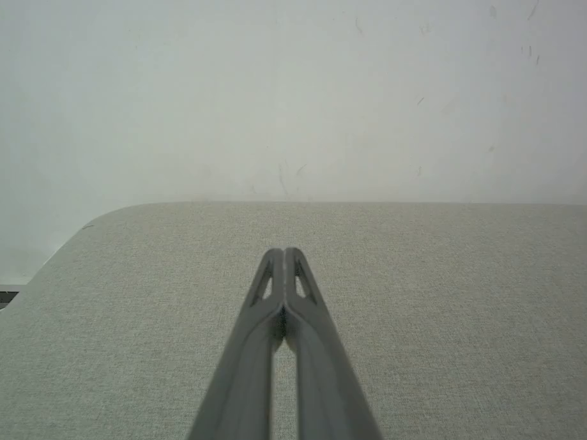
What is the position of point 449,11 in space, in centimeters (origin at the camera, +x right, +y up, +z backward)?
(23.2, 31.1, -45.1)

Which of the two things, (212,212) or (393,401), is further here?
(212,212)

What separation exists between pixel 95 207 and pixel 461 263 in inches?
26.26

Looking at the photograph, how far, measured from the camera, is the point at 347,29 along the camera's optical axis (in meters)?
0.466

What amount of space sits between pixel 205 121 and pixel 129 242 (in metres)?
0.259

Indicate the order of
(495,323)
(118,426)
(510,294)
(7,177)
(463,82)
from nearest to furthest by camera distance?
(118,426), (495,323), (510,294), (463,82), (7,177)

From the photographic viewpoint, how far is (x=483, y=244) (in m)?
0.362

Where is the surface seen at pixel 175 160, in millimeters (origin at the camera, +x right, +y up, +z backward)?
(-220, 111, -587)

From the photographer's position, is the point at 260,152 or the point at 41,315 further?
the point at 260,152

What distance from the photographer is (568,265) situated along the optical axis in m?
0.325

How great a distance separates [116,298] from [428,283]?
0.299 meters

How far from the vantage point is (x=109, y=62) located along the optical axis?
49.1cm

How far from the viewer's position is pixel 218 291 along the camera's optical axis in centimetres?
30.1

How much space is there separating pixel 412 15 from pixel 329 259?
1.289 ft

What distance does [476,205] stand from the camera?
18.05 inches

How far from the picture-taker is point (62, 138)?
1.842ft

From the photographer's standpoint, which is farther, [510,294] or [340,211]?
[340,211]

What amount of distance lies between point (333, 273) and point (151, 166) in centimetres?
44.2

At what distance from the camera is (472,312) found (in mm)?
271

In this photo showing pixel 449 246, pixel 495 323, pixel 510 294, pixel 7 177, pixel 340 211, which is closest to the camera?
pixel 495 323

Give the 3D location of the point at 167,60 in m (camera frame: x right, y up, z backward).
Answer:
(-0.201, 0.254, -0.490)

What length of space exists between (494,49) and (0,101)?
2.717 feet

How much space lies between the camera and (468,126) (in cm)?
55.0
